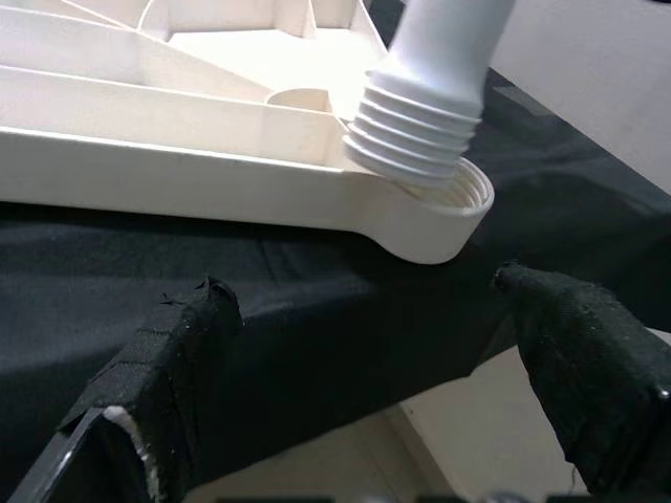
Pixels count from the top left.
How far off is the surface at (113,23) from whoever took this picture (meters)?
Roughly 0.230 meters from the viewpoint.
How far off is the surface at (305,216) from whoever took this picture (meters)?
Roughly 0.178 meters from the viewpoint.
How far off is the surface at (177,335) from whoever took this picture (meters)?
Roughly 0.074 meters from the viewpoint.
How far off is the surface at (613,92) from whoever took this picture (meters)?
Roughly 0.400 meters from the viewpoint.
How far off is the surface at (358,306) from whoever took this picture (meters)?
Roughly 0.169 meters from the viewpoint.
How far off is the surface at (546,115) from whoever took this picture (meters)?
Roughly 0.350 meters from the viewpoint.
